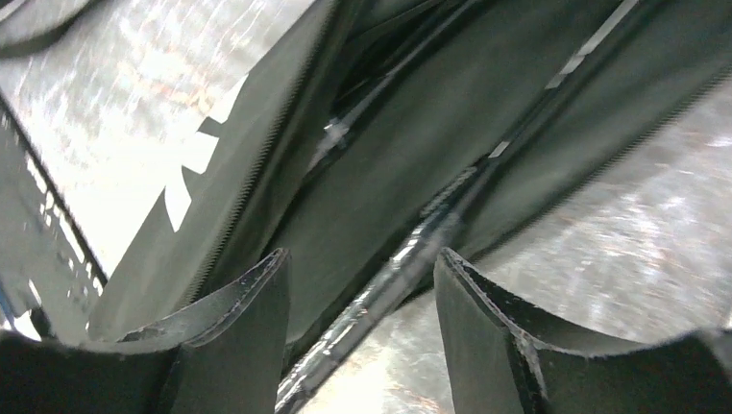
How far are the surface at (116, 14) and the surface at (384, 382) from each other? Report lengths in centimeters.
It's about 29.1 cm.
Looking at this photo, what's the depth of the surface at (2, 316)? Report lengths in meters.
Roughly 0.260 m.
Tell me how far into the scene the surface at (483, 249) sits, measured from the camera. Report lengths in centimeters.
Close to 22.8 cm.
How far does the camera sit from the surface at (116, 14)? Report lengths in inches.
Around 10.9 in.
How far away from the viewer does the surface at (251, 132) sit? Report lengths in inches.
It's 6.7 in away.
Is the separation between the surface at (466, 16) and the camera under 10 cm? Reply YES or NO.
NO
